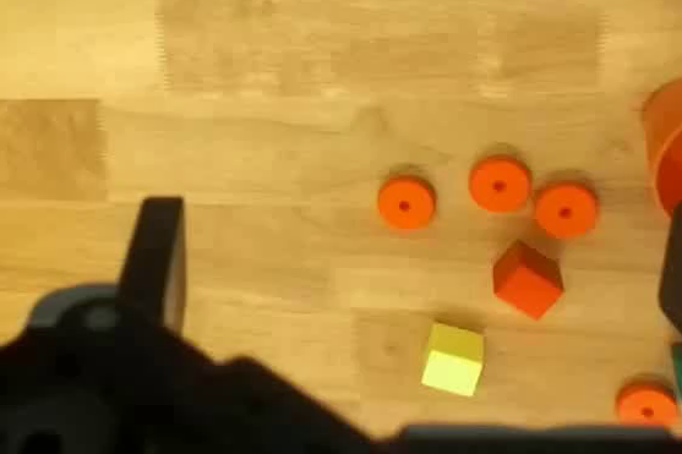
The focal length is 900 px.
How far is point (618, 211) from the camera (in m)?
0.556
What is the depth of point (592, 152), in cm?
54.7
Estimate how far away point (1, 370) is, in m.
0.111
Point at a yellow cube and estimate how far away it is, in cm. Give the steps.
Pixel: (456, 345)
Edge pixels: (445, 391), (461, 329)
Size in pixels = √((461 - 445)² + (391 - 329)²) = 64 px
Actual size ≈ 4.1 cm
Distance = focal length × actual size / size in pixels = 900 × 4.1 / 64 = 57.7 cm
